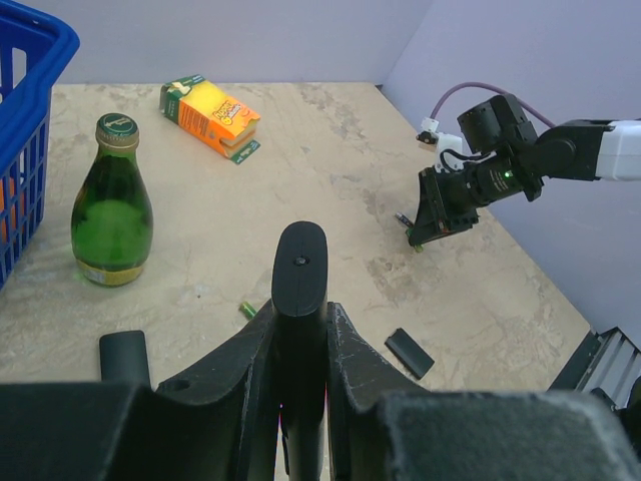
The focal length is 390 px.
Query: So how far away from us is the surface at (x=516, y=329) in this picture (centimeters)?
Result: Approximately 62.2 centimeters.
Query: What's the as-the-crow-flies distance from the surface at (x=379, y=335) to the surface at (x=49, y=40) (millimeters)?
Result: Approximately 435 millimeters.
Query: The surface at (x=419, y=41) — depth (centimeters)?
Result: Approximately 87.9 centimeters.
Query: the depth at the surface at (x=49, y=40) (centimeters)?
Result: Approximately 27.9 centimeters.
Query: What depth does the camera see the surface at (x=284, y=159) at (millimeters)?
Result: Approximately 626 millimeters.
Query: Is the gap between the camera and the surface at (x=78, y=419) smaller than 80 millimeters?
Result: Yes.
